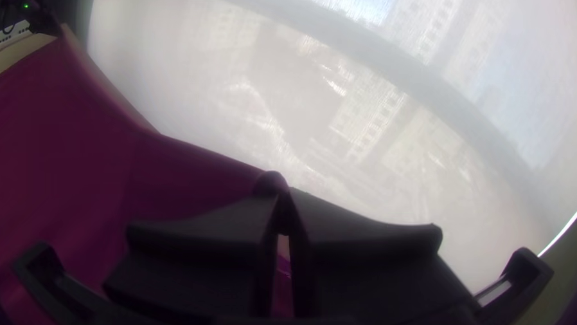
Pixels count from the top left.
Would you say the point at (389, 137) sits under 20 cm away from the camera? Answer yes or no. no
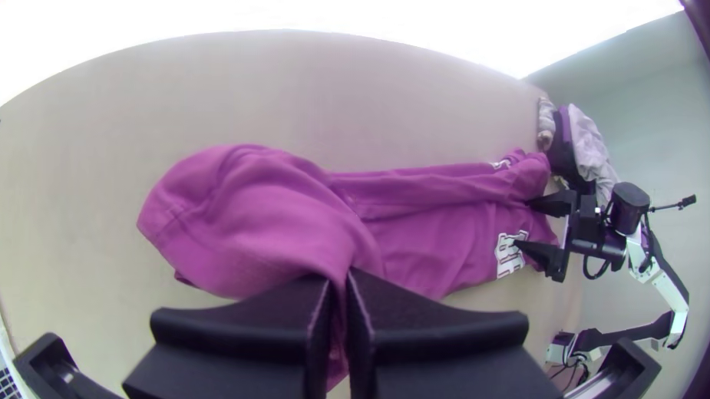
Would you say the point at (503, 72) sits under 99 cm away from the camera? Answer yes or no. yes
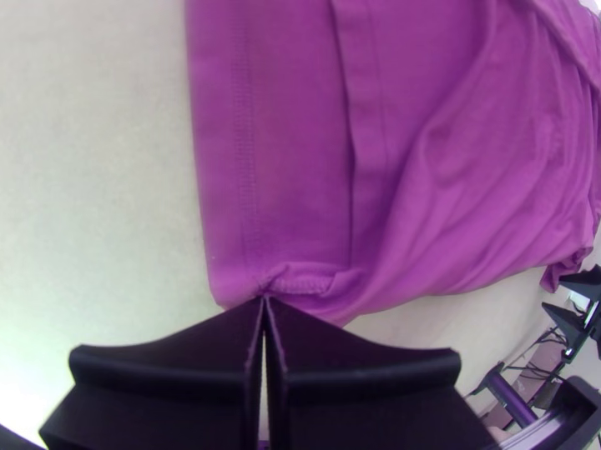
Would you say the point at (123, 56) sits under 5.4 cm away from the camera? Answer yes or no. no
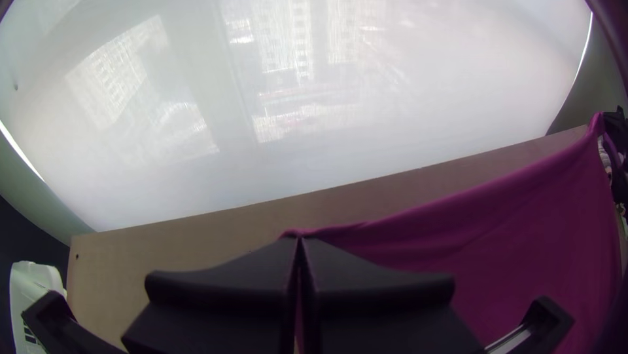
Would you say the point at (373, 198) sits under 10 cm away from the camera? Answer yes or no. no
